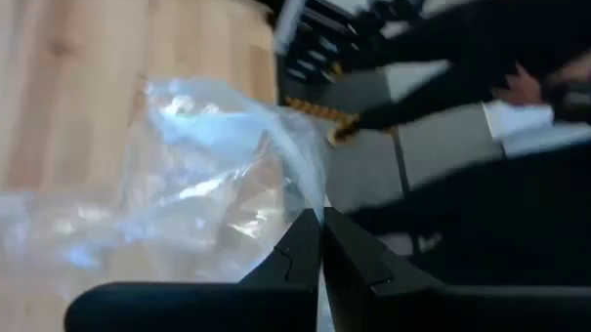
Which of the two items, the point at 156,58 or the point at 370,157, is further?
the point at 370,157

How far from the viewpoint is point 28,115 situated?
0.35 metres

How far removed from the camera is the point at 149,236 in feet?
1.21

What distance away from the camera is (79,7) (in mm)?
411

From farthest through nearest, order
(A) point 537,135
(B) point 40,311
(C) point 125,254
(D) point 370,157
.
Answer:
1. (A) point 537,135
2. (D) point 370,157
3. (C) point 125,254
4. (B) point 40,311

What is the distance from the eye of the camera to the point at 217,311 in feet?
0.11

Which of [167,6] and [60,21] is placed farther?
[167,6]

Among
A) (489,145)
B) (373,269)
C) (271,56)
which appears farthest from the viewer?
(489,145)

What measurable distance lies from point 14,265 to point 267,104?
0.39 metres

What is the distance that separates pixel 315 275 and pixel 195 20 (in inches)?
21.53

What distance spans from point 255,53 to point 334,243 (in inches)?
21.18

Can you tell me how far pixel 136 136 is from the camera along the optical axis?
0.41m

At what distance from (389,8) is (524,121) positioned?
2320 millimetres

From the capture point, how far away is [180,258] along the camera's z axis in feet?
1.20

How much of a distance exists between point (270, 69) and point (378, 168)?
1497 millimetres

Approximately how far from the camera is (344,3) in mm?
738

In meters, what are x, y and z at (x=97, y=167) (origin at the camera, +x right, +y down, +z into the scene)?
(-0.237, 0.002, 0.372)

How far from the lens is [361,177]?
184.1cm

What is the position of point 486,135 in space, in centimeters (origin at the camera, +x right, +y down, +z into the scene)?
(173.4, -27.9, 286.7)

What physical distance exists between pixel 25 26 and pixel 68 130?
0.14 m

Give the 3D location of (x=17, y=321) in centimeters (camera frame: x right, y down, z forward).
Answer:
(-26.6, 14.9, 29.5)

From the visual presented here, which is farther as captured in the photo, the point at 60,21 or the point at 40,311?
the point at 60,21

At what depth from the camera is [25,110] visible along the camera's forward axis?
0.35 m
